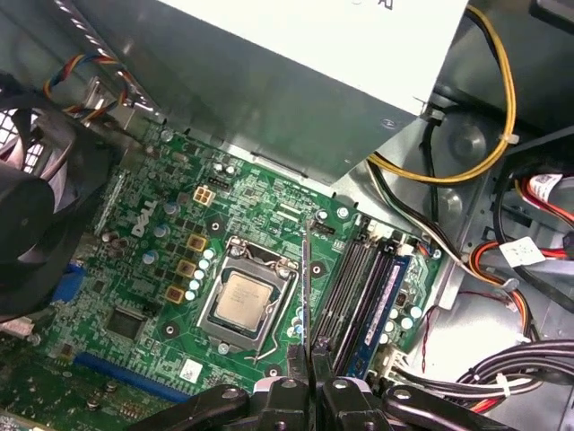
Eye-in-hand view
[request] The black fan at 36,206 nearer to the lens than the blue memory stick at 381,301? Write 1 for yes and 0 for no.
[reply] 1
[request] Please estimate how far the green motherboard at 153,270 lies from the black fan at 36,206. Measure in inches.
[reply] approximately 4.0 inches
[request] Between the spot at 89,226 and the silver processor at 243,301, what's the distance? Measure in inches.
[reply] approximately 4.5 inches
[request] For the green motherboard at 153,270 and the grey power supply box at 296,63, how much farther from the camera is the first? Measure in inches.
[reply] approximately 5.2 inches
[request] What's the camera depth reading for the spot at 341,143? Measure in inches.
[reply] approximately 6.3 inches
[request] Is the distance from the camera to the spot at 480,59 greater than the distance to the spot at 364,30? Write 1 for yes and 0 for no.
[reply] 1
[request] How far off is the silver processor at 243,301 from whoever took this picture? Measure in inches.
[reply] approximately 9.3 inches
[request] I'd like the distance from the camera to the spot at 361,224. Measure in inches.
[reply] approximately 9.5 inches
